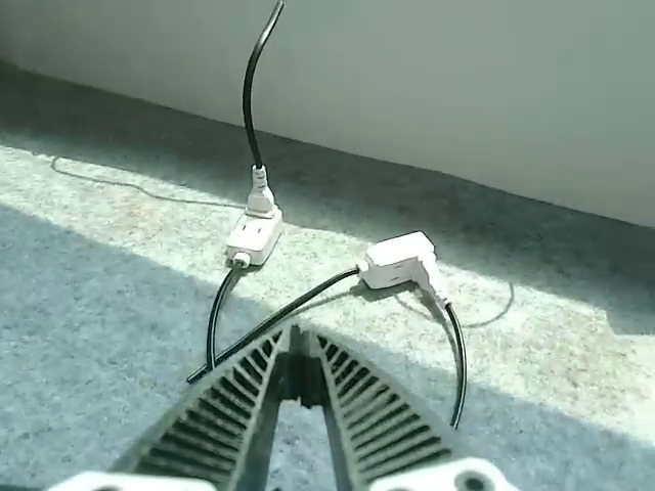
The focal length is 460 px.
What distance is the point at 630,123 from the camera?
35.0 cm

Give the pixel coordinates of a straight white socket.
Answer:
[254, 238]

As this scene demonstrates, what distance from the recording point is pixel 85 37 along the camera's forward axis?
49.9cm

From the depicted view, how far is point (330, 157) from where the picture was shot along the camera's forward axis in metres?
0.419

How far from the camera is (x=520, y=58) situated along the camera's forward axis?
351 millimetres

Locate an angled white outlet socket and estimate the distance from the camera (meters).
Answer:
(396,262), 0.302 meters

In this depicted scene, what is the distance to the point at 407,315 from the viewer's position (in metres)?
0.292

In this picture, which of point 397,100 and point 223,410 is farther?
point 397,100

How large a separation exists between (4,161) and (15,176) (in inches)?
1.16

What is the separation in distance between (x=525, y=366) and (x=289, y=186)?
0.223 m

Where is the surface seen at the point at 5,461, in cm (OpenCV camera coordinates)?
(-15.7, 10.2, 21.5)

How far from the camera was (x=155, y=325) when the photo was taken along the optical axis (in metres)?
0.276

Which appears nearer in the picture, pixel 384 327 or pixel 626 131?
pixel 384 327

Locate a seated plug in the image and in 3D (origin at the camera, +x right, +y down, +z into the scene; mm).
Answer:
[260,189], at (-57, -41, 337)

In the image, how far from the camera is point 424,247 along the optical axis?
307 mm

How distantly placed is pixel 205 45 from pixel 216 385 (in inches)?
17.12

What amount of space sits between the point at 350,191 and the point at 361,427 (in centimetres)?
30.7

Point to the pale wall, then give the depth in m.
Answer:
[461, 92], 0.384 m

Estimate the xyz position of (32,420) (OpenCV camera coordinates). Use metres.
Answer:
(-0.153, 0.087, 0.230)

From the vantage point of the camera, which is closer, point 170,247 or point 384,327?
point 384,327

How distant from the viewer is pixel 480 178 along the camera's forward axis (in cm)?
41.0
